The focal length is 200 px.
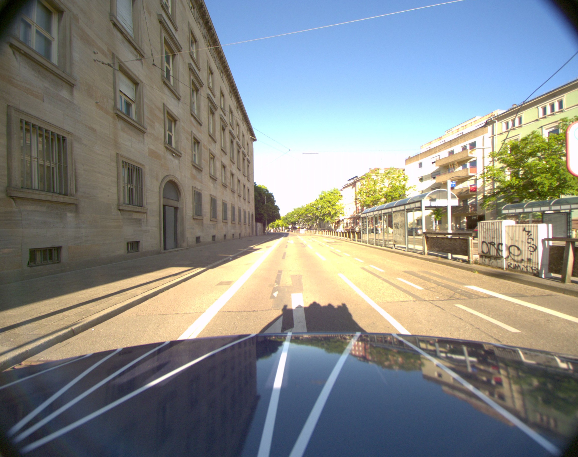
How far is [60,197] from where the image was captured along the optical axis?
21.4 ft

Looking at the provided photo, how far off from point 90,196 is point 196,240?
890 cm

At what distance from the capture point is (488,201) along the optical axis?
23.6 m

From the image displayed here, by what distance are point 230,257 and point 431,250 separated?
10.2m

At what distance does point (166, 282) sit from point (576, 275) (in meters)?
10.4

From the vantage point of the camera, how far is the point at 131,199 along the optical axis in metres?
9.96

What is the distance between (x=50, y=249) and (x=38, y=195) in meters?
1.64

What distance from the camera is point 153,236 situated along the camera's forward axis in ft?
36.0

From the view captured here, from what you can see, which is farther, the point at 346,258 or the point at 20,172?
the point at 346,258

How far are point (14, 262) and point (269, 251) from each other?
11174 mm

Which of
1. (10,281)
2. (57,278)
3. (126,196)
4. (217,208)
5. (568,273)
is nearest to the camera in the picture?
(568,273)

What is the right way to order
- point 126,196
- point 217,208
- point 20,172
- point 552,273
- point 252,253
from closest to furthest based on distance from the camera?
point 552,273 < point 20,172 < point 126,196 < point 252,253 < point 217,208

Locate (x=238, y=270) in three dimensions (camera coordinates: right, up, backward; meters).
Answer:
(-2.17, -1.66, -8.55)

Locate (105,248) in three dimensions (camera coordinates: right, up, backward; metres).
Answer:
(-7.40, -0.72, -8.16)

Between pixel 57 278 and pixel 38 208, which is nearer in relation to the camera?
pixel 38 208

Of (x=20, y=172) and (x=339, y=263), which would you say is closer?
(x=20, y=172)

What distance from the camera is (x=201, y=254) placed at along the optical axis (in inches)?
505

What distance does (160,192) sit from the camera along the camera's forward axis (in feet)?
37.8

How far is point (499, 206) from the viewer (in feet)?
90.3

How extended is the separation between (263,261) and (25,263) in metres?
7.78

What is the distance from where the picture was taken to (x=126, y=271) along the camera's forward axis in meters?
7.64

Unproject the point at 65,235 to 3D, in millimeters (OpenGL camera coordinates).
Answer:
(-7391, -142, -6682)

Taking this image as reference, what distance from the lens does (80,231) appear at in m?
7.18
